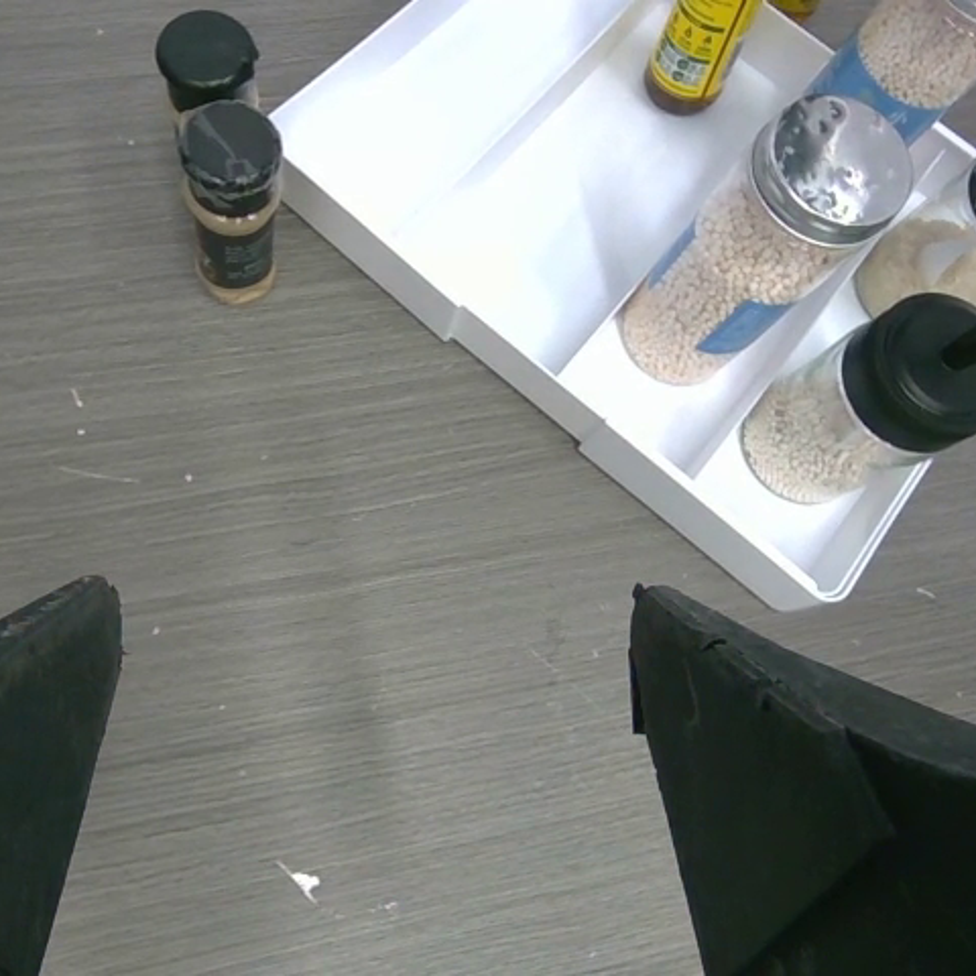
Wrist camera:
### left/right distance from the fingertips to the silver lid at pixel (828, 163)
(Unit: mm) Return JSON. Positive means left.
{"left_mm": -163}

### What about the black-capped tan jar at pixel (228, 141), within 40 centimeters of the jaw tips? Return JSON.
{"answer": true}

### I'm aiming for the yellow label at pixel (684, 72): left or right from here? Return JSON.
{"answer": "right"}

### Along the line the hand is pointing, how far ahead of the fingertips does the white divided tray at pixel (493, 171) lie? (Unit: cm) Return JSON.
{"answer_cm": 35.7}

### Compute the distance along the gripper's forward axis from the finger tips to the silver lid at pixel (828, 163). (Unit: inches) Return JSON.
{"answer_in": 8.4}

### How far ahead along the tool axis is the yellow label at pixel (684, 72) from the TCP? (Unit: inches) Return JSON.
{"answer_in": 15.3}

